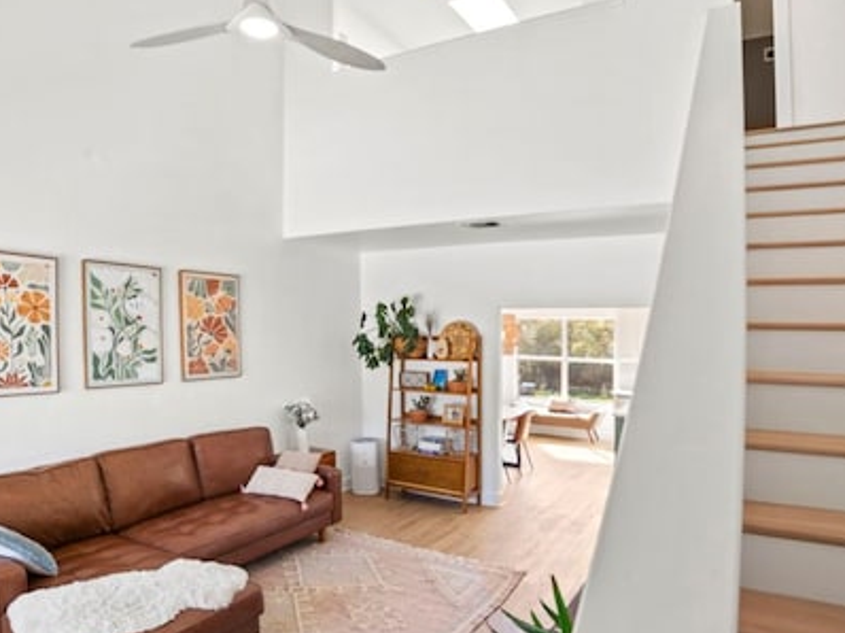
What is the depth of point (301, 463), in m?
4.29
